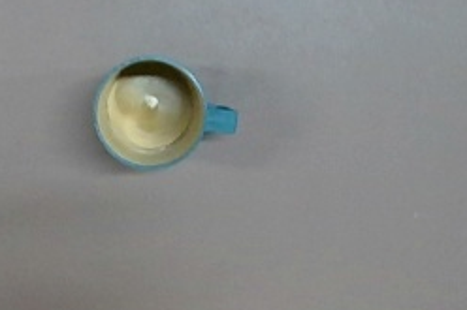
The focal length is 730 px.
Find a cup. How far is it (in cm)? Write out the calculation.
Position in the image: (153, 115)
Edges: (101, 138), (201, 86)
Size in pixels = √((201 - 101)² + (138 - 86)²) = 113 px
True size ≈ 9.4 cm
Distance = focal length × true size / size in pixels = 730 × 9.4 / 113 = 60.7 cm
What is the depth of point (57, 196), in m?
0.64
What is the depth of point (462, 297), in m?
0.65
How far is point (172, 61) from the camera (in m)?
0.62
